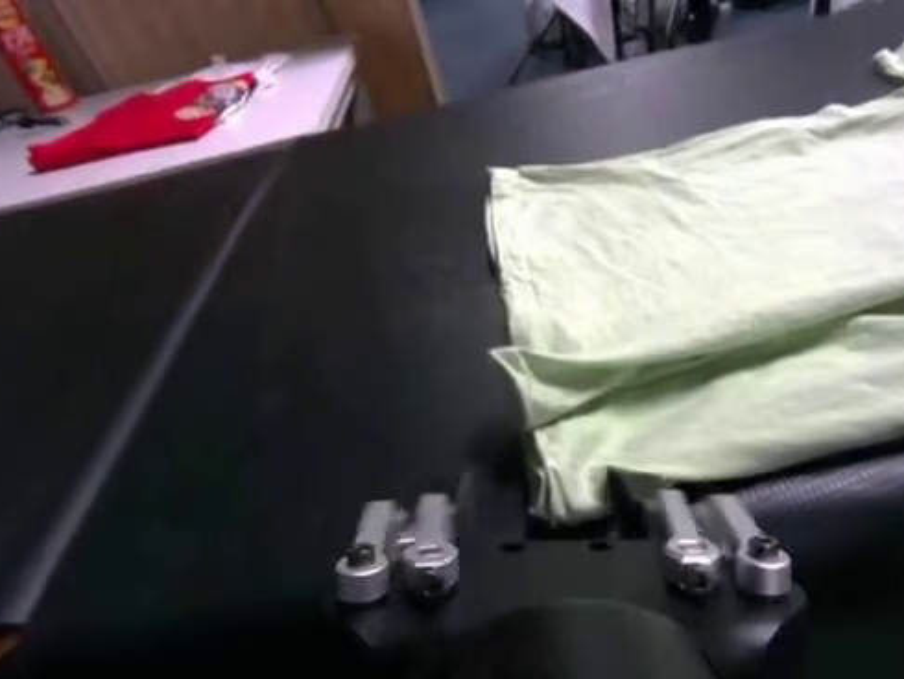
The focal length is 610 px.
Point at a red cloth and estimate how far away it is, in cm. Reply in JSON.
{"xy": [163, 119], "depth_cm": 81.5}
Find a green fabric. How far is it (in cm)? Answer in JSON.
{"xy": [799, 288], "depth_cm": 30.5}
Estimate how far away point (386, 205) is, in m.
0.509
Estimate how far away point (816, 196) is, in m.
0.378
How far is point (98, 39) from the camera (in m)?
1.216
